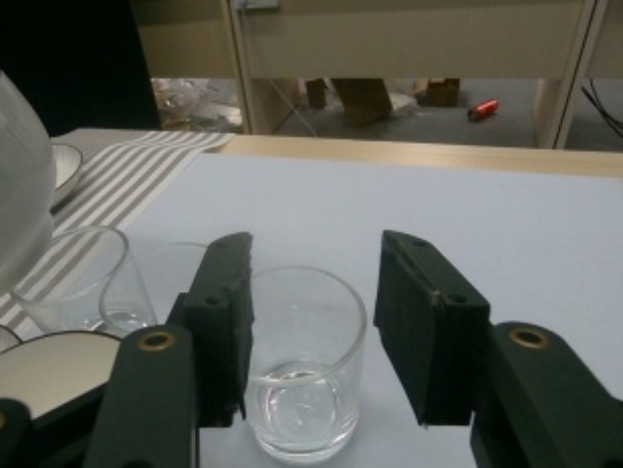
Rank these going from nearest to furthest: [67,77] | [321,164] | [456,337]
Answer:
1. [456,337]
2. [321,164]
3. [67,77]

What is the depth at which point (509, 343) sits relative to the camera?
7.0 centimetres

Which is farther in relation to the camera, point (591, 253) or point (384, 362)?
point (591, 253)

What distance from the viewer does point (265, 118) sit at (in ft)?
6.67

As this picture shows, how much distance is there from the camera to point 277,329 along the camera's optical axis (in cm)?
25.7

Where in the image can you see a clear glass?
(305, 366)

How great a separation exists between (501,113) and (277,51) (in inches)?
43.11

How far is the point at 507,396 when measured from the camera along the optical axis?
65mm

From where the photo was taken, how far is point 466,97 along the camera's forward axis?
228.4 centimetres

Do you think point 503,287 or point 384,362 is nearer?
point 384,362

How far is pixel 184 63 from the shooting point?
1.87 metres

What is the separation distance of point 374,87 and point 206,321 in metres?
2.09

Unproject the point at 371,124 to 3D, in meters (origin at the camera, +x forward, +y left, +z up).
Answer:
(2.142, -0.285, 0.528)

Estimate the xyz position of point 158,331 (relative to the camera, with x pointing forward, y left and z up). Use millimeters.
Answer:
(71, 26, -16)

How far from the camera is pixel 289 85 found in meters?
2.22

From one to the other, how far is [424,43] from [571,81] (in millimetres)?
491

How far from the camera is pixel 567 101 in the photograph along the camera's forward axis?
155.2 centimetres

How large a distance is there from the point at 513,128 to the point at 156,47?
5.240 ft
